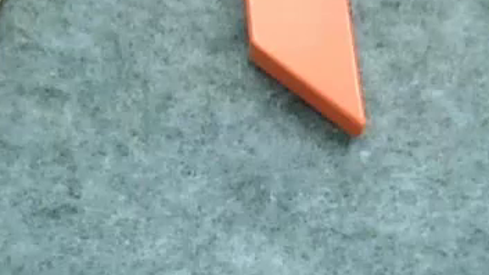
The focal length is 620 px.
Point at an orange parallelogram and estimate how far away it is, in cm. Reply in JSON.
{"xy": [302, 42], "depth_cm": 15.2}
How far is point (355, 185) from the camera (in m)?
0.151
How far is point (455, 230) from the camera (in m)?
0.147
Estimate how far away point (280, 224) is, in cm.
14.9
